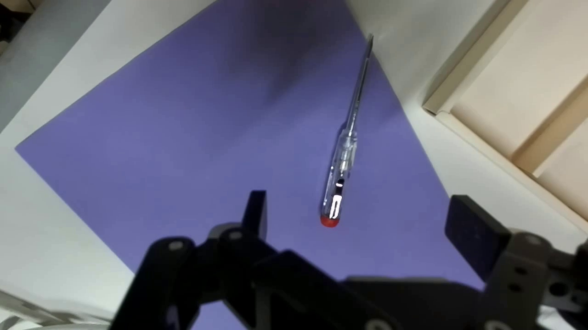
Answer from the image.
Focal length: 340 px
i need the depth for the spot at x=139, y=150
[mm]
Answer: 254 mm
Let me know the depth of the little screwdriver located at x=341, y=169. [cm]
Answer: 26 cm
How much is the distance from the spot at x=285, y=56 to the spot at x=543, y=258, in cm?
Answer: 19 cm
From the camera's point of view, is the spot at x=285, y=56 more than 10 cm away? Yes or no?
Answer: yes
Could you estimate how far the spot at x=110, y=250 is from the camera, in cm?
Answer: 28 cm
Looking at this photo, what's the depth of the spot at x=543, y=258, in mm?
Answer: 105 mm
